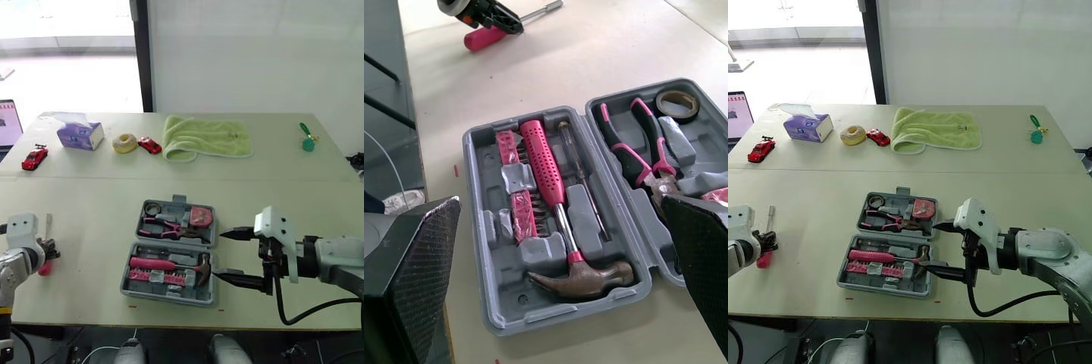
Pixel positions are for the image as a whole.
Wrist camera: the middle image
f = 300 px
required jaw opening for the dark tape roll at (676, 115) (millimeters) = 44
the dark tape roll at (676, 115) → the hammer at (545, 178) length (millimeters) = 150
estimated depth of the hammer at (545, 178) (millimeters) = 261
